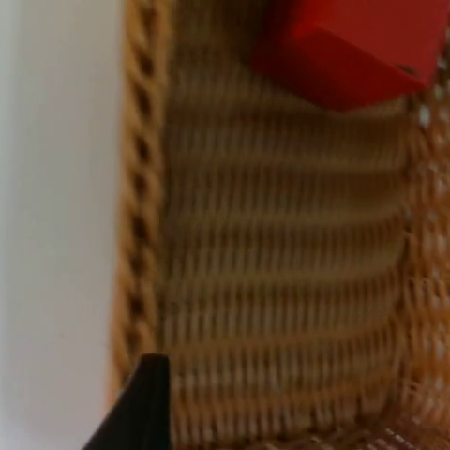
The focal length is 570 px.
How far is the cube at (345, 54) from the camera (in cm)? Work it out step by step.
True size ≈ 6.7 cm
Edge pixels: (253, 54), (437, 54)
Size in pixels = 437 - 253 = 184 px
Distance from the camera = focal length · true size / size in pixels = 570 · 6.7 / 184 = 20.8 cm
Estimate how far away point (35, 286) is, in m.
0.227
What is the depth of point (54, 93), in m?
0.228
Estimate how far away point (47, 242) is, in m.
0.228
